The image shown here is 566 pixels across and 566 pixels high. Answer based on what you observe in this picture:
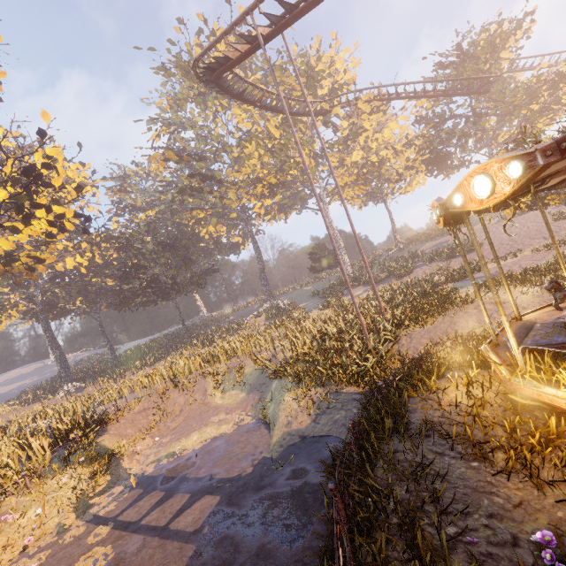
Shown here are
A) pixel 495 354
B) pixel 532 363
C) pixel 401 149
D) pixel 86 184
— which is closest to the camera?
pixel 532 363

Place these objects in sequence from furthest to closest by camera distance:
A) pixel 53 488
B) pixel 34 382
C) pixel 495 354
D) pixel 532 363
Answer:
1. pixel 34 382
2. pixel 53 488
3. pixel 495 354
4. pixel 532 363

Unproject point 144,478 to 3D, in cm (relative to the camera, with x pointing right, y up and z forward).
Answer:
(-512, -725, 1048)

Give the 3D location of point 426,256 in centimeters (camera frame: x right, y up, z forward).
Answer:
(1565, 284, 3083)

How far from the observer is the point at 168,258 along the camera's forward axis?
42.9 m

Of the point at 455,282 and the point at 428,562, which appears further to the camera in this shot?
the point at 455,282

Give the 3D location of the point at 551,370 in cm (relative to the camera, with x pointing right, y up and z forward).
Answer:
(482, -158, 508)

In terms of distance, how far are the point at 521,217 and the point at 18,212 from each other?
42876mm

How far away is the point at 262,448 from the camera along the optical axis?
9703 mm

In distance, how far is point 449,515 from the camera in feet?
13.8

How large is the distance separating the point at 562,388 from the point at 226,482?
845cm

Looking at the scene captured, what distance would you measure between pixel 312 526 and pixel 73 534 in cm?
780

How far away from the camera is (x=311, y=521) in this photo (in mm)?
6008

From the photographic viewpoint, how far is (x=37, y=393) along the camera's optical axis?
133 ft

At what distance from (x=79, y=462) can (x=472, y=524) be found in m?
13.4

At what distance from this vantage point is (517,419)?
496cm

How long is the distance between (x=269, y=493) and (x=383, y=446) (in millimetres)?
3392

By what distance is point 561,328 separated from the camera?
6.90 metres

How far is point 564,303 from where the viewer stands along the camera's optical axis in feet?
27.1

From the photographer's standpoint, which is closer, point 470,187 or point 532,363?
point 470,187

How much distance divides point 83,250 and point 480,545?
47682mm

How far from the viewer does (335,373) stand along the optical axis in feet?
37.4
